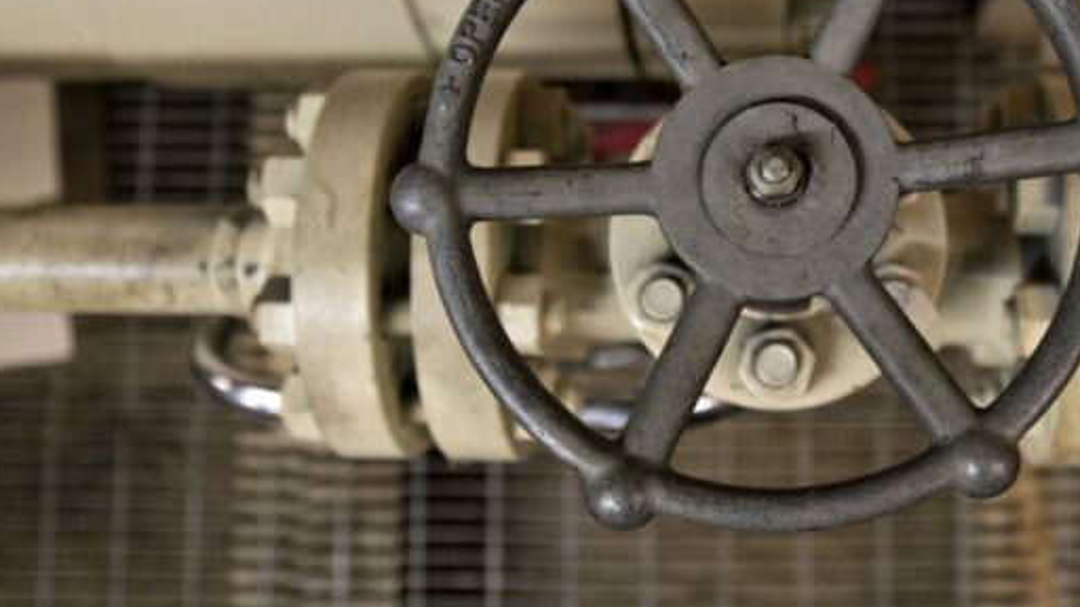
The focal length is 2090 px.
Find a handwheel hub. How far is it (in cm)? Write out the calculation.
Position in the image: (775, 178)
Endpoints: (711, 76), (838, 277)
Apparent size = √((838 − 711)² + (277 − 76)²) = 238 px
Physical size ≈ 7.9 cm
Depth = focal length × physical size ÷ apparent size = 2090 × 7.9 ÷ 238 = 69.4 cm
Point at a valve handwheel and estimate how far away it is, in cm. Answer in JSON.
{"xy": [773, 182], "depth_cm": 69.0}
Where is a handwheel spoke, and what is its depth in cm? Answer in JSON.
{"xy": [996, 157], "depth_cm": 70.6}
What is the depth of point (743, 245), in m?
0.70
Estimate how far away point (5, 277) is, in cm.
88.2
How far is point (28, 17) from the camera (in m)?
0.99
